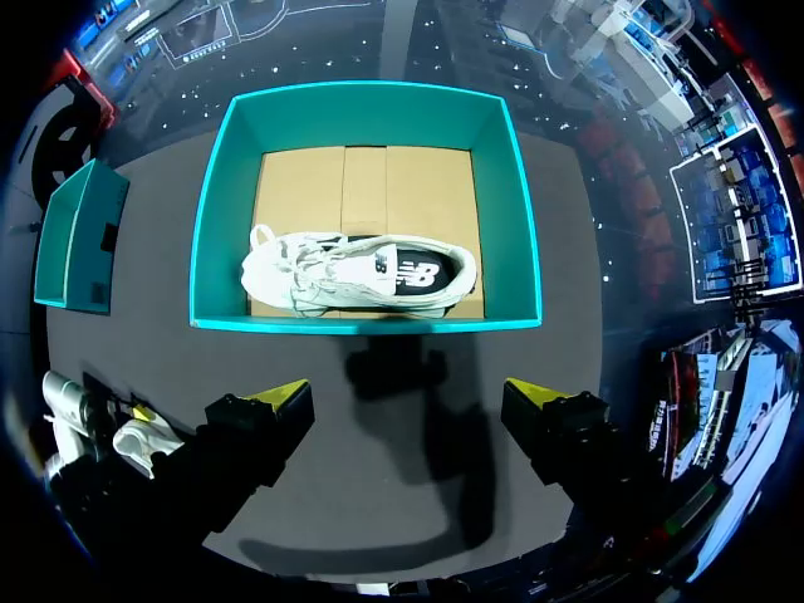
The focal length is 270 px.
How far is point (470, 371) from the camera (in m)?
0.381
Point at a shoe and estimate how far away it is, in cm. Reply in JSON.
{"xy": [303, 273], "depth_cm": 26.6}
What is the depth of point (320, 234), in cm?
31.1
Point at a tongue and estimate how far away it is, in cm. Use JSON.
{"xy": [372, 269], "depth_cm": 27.0}
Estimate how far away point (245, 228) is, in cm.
33.4
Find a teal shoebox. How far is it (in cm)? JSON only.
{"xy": [331, 113], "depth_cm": 30.2}
